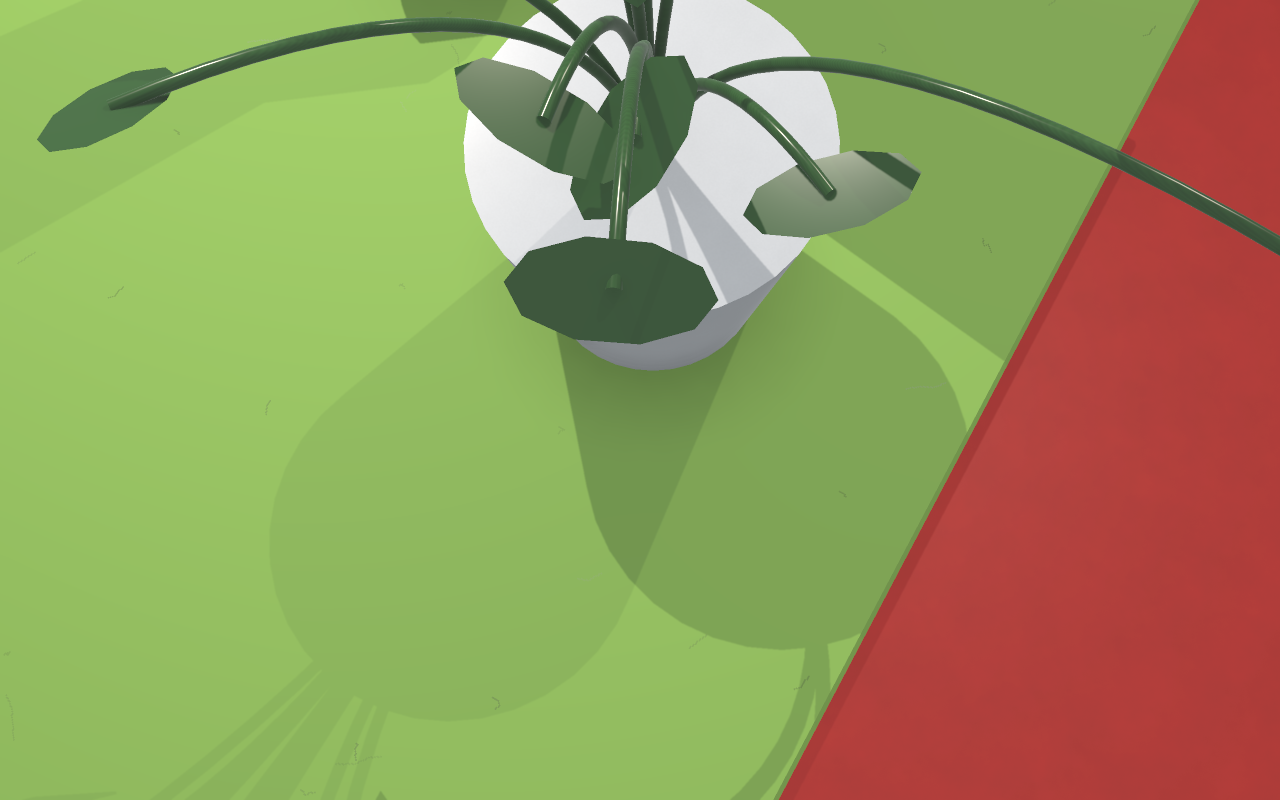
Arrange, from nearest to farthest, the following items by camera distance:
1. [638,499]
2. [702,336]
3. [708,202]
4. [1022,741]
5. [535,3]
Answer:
1. [535,3]
2. [708,202]
3. [702,336]
4. [638,499]
5. [1022,741]

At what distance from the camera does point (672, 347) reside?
568 millimetres

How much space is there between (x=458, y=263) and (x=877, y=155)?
296mm

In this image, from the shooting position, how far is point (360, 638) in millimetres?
595

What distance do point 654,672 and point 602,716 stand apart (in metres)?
0.028

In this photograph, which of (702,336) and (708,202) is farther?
(702,336)

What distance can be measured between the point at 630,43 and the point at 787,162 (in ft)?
0.379

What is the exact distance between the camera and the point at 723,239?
1.673 feet

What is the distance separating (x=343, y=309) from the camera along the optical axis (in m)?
0.636

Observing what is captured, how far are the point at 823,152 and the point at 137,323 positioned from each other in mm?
318

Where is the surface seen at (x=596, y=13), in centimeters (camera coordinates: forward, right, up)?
(53.7, -1.6, 14.5)

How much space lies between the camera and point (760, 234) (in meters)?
0.510

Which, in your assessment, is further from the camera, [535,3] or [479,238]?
[479,238]

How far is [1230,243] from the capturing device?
1637 millimetres

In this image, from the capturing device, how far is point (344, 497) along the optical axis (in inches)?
24.09

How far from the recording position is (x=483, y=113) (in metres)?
0.343

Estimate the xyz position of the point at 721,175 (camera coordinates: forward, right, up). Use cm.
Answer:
(51.7, 3.0, 8.1)

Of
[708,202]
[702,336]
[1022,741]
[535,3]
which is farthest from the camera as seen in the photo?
[1022,741]

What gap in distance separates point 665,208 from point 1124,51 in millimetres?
283

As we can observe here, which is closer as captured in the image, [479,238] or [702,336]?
[702,336]

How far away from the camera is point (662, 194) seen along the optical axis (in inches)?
20.29

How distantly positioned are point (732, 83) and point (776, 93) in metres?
0.017

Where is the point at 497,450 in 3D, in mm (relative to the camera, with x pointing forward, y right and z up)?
(617, -62, -22)
